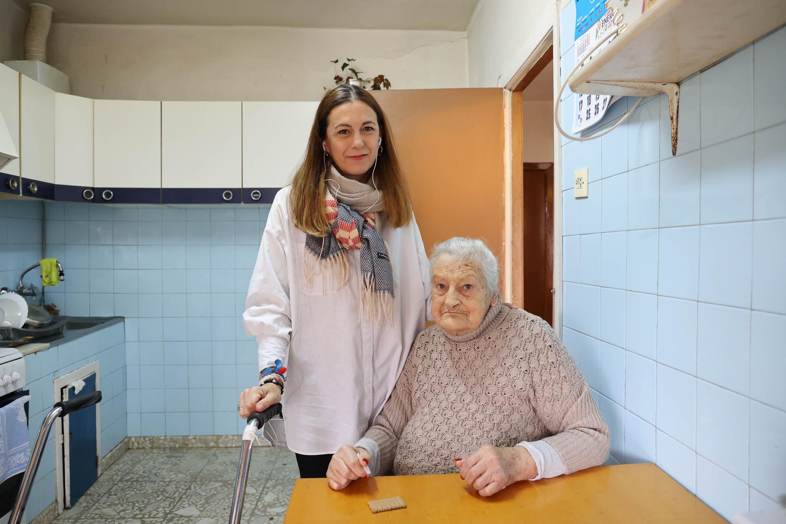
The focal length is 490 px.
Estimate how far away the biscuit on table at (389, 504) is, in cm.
103.0
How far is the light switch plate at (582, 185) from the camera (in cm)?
159.4
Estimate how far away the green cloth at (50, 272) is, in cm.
304.1
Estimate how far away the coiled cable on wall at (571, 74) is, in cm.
123.7
